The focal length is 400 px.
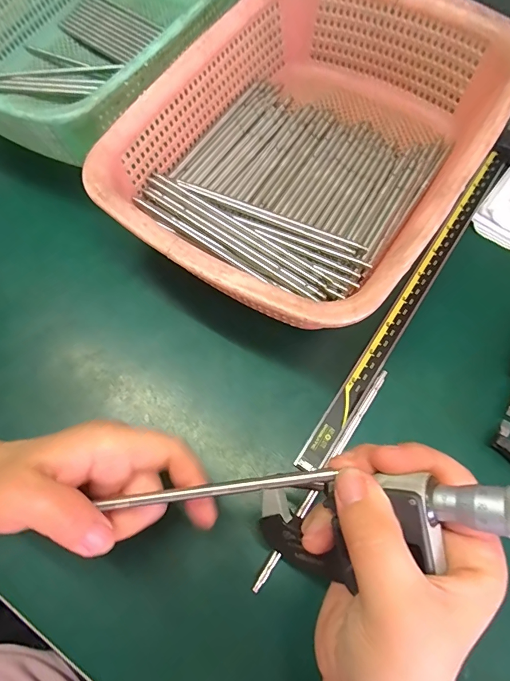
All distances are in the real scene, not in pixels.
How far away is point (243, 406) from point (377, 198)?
0.19 m

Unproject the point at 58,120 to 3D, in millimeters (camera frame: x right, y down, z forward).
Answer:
(-139, -154, 288)

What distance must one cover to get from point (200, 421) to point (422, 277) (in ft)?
0.65

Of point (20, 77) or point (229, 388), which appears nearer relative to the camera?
point (229, 388)

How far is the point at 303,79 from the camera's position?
1.310ft

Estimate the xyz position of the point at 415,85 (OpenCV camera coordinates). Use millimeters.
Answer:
(140, -223, 376)

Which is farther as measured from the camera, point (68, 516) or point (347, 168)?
point (347, 168)

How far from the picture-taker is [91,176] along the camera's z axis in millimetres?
269

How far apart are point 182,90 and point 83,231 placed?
136 millimetres

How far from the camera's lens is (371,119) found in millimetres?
377

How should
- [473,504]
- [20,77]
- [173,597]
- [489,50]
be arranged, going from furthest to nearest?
1. [20,77]
2. [489,50]
3. [173,597]
4. [473,504]

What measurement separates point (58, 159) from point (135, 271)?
0.12 meters

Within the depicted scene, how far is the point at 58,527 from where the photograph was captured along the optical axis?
0.16 metres

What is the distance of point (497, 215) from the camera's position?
1.094ft

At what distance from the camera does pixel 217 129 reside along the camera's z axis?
1.177 feet

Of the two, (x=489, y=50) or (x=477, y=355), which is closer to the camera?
(x=477, y=355)

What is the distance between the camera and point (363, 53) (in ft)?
1.25

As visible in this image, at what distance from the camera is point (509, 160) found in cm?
35.5

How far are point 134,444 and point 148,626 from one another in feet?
0.43

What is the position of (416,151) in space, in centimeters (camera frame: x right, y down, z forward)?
(13.2, -15.3, 34.6)

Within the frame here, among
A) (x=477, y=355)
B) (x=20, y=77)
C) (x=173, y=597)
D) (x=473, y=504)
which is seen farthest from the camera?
(x=20, y=77)

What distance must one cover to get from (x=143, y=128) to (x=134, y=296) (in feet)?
0.40

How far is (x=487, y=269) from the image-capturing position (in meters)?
0.32
